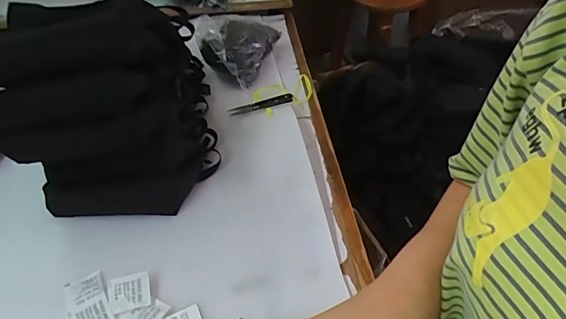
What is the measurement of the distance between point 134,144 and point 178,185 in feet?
0.240

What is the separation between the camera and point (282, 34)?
79.7 centimetres

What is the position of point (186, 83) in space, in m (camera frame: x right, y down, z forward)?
(-0.126, -0.100, 0.570)

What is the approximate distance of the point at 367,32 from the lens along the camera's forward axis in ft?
5.408

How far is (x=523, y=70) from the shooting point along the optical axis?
0.264 metres

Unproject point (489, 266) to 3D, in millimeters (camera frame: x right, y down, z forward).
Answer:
(103, 53, 217)

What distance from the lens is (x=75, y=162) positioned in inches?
19.39

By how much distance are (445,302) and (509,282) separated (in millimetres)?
64

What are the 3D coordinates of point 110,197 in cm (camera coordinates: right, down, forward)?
(-20.5, 4.6, 51.6)

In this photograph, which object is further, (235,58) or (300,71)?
(300,71)

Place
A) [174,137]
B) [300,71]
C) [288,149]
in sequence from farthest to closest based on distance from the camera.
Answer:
1. [300,71]
2. [288,149]
3. [174,137]

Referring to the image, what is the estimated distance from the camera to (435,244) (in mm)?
285

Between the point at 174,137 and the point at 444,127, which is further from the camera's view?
the point at 444,127

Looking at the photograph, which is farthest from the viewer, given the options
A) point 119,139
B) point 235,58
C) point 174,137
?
point 235,58

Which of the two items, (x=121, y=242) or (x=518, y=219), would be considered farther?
(x=121, y=242)

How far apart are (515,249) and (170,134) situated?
0.429m

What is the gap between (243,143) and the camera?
603 millimetres

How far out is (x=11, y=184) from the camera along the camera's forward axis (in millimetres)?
562

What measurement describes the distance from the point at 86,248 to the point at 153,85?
201mm

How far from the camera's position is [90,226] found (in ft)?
1.714

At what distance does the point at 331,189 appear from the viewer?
57.1 centimetres

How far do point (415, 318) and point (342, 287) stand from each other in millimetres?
242

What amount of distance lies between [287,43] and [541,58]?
59.5 cm
